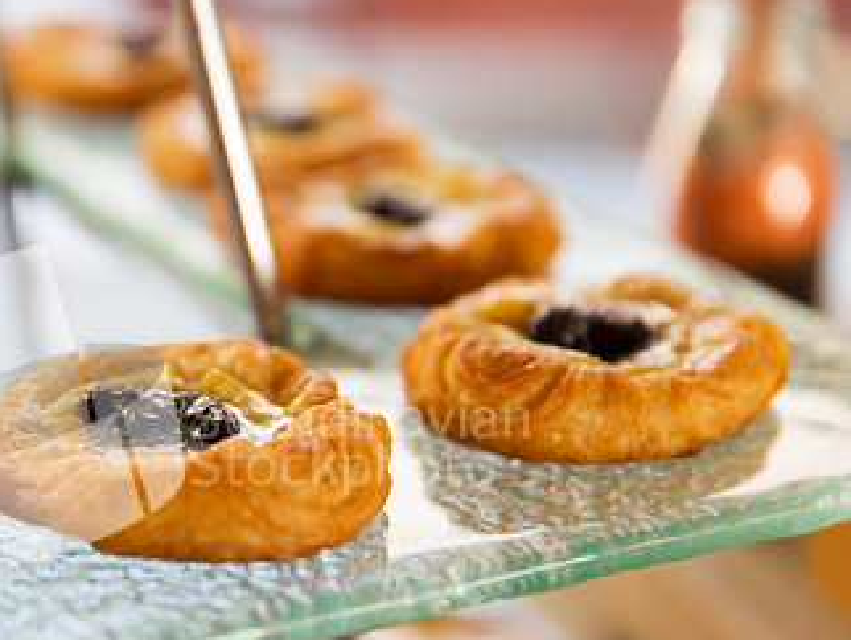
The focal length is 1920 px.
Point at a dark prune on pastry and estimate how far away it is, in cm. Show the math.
Location: (154, 419)
Edge pixels: (80, 411), (239, 424)
Size in the image = sqrt((239 - 80)^2 + (424 - 411)^2) = 160 px
Physical size ≈ 3.4 cm
Depth = focal length * physical size / size in the image = 1920 * 3.4 / 160 = 40.8 cm
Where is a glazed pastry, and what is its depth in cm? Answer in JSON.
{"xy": [186, 450], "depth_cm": 40.1}
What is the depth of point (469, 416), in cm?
44.0
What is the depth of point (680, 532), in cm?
40.5
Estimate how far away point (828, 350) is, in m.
0.481
